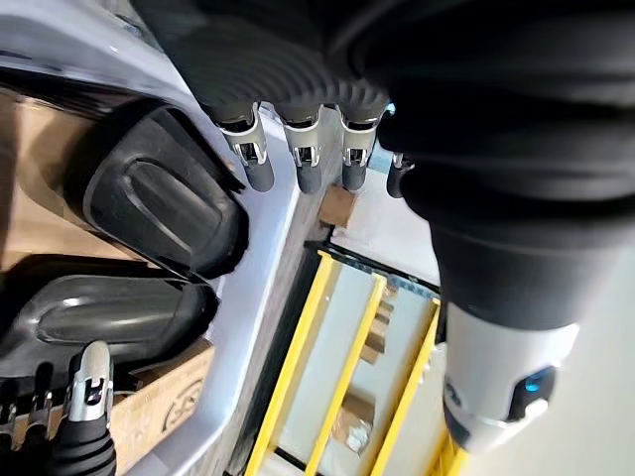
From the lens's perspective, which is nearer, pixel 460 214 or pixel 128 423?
pixel 460 214

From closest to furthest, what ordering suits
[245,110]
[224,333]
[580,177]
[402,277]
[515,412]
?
1. [580,177]
2. [515,412]
3. [245,110]
4. [224,333]
5. [402,277]

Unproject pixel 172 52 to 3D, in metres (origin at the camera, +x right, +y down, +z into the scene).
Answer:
(-0.038, -0.050, 0.077)

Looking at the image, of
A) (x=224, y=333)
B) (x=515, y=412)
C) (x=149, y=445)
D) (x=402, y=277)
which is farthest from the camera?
(x=402, y=277)

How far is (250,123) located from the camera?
0.133 m

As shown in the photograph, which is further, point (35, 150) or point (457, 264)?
point (35, 150)

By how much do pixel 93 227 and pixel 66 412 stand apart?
0.185 m

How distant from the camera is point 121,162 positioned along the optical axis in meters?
0.306

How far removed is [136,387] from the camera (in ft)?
1.295

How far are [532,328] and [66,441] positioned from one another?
27.0 centimetres

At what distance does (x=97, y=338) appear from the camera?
34.8 centimetres

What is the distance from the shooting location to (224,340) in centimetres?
58.3

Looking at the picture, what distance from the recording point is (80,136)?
288 millimetres

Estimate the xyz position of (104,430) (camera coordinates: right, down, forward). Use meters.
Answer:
(-0.149, 0.118, 0.210)

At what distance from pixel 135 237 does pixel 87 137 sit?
4.35 inches

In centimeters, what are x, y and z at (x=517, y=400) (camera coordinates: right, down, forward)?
(4.2, 3.2, 6.9)

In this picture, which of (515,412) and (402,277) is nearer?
(515,412)

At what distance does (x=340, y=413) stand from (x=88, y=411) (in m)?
1.533

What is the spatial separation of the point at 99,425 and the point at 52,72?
0.270 meters

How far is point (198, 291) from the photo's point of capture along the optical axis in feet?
1.619

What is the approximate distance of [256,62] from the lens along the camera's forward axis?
74 millimetres

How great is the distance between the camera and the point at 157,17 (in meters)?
0.064

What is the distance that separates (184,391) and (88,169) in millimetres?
365
